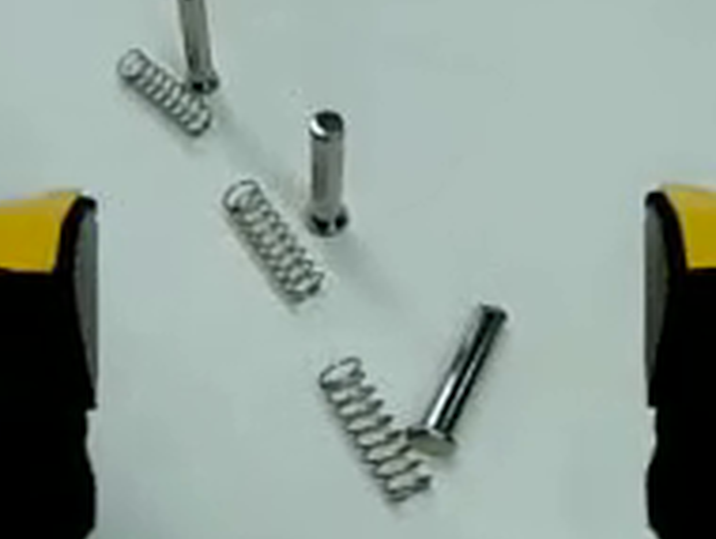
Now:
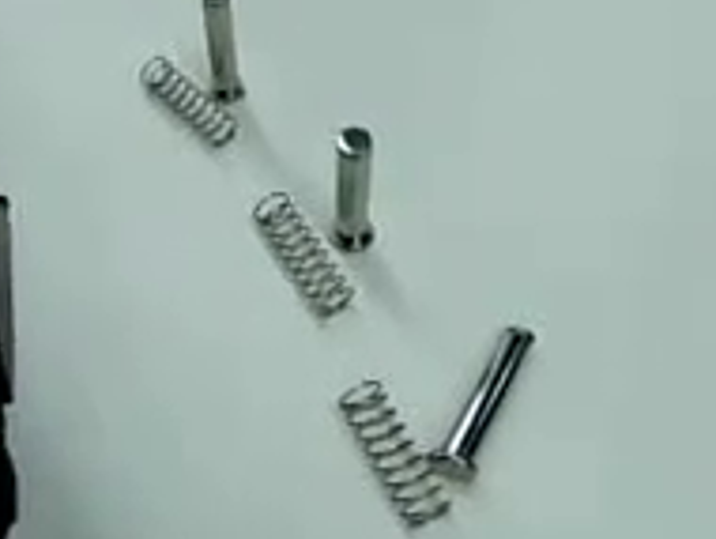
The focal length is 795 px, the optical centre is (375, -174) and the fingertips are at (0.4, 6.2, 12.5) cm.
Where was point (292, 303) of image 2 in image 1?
[263, 288]
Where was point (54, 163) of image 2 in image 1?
[37, 157]
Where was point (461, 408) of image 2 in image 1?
[438, 385]
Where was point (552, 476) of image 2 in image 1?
[530, 451]
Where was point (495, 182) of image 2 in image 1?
[463, 166]
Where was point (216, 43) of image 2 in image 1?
[191, 34]
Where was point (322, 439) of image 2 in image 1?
[301, 418]
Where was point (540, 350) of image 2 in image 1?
[513, 328]
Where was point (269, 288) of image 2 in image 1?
[242, 274]
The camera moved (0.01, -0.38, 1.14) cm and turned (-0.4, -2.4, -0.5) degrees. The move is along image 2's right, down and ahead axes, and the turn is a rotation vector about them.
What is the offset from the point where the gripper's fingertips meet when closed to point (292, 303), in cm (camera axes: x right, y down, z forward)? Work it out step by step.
Same point in image 1: (263, 288)
Lens distortion: too large to triangulate
Depth by eye: about 24.3 cm
Right of the camera: about -3.0 cm
Down from the camera: about 16.8 cm
From the fingertips = (right, down, depth) - fingertips = (-3.0, 16.8, 24.3) - (0.4, 6.2, 12.5) = (-3.4, 10.6, 11.8) cm
Would the fingertips close on that exact spot? no
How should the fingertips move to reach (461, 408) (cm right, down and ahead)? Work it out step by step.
Same point in image 1: (438, 385)
Lens distortion: too large to triangulate
Depth by eye: about 20.6 cm
Right of the camera: about 2.8 cm
Down from the camera: about 18.9 cm
From the fingertips = (right, down, depth) - fingertips = (2.8, 18.9, 20.6) - (0.4, 6.2, 12.5) = (2.4, 12.7, 8.1) cm
Would the fingertips close on that exact spot? no
